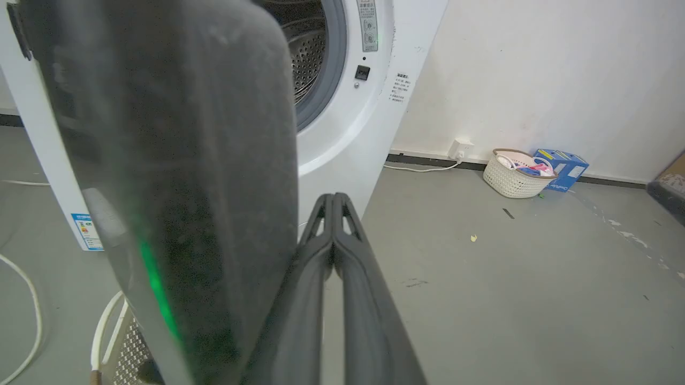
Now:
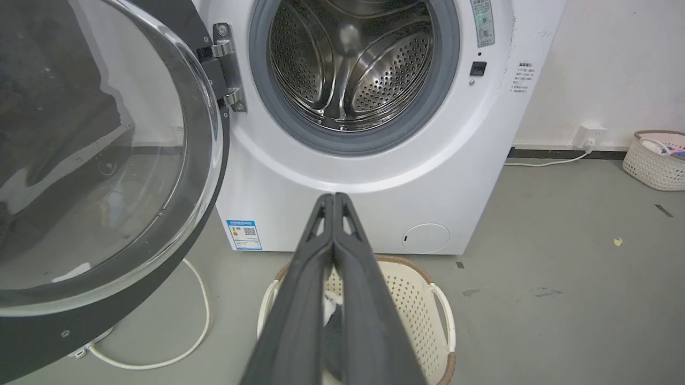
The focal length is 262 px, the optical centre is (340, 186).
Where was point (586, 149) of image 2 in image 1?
[457, 160]
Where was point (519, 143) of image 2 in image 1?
[406, 150]
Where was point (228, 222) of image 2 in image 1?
[73, 216]
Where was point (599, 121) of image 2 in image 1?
[468, 137]
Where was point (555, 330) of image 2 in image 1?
[420, 315]
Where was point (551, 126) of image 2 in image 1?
[432, 138]
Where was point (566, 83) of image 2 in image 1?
[446, 102]
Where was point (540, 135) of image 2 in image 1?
[423, 144]
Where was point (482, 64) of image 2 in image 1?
[366, 69]
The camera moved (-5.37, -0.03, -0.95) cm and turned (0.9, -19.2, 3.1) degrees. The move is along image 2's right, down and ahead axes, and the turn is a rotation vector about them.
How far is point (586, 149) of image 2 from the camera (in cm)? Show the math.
In image 1: (457, 160)
Lens distortion: too large to triangulate
Estimated depth ≈ 102.9 cm
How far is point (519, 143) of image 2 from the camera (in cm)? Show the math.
In image 1: (406, 150)
Lens distortion: small
Without the rotation = (406, 150) rotated by (-0.9, 19.2, -3.1) degrees = (510, 142)
Disparity in x = 510 - 519 = -9 px, too small to triangulate
Estimated depth ≈ 106.6 cm
